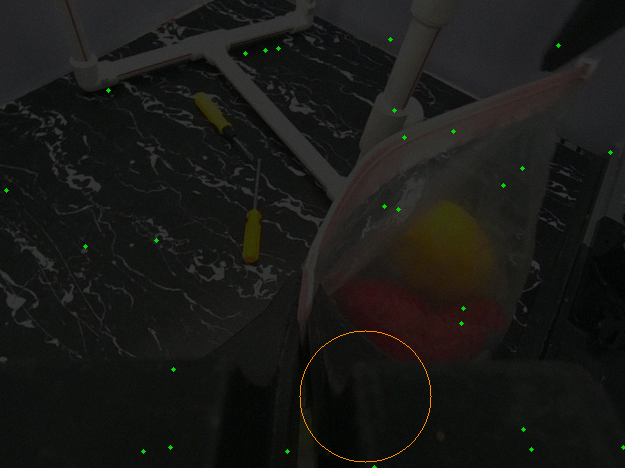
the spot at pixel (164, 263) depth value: 462 mm.
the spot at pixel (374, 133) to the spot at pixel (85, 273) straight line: 333 mm.
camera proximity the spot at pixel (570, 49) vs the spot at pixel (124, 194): The spot at pixel (570, 49).
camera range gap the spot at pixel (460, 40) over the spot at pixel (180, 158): 182 mm.
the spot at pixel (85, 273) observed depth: 442 mm.
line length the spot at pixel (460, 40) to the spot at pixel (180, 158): 524 mm.
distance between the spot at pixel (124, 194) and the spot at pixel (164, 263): 110 mm.
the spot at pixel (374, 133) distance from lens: 415 mm.
